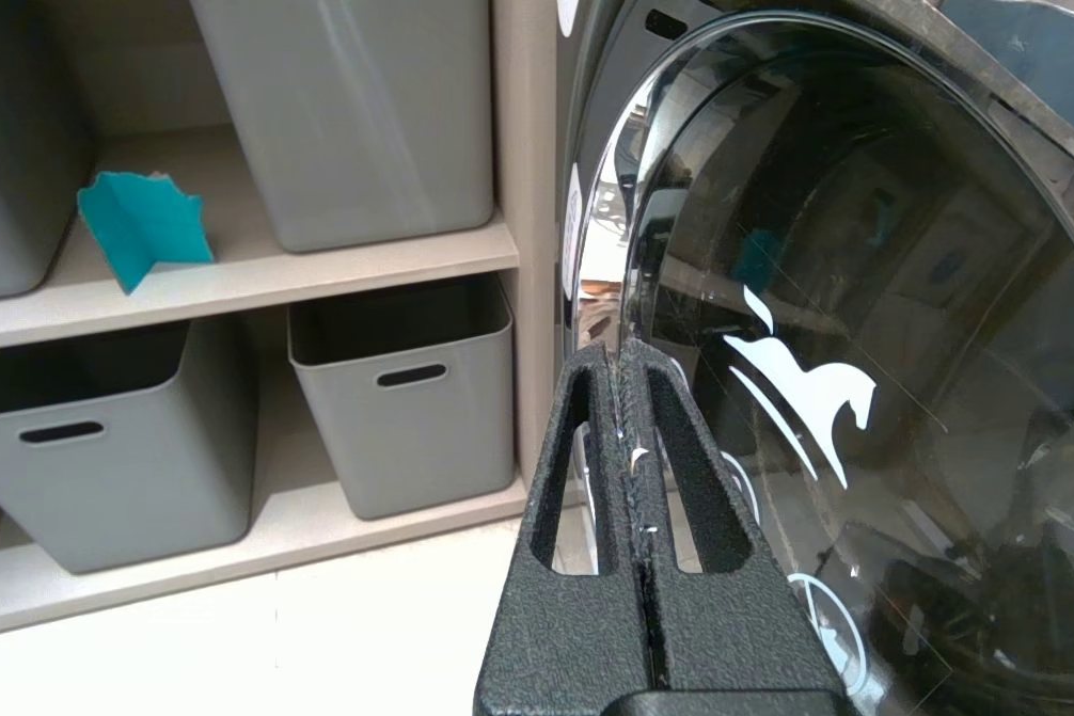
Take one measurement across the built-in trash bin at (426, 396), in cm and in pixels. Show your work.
Real size ≈ 23.4 cm
Opposite edges: (313, 414), (510, 383)
Size in pixels = √((510 − 313)² + (414 − 383)²) = 199 px
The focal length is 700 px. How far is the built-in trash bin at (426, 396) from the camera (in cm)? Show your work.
Distance from the camera = focal length × real size / size in pixels = 700 × 23.4 / 199 = 82.3 cm
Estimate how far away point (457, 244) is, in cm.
74.4
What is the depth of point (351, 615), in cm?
91.1
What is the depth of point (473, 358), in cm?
81.9
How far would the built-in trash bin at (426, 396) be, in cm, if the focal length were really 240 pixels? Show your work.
Distance from the camera = focal length × real size / size in pixels = 240 × 23.4 / 199 = 28.2 cm
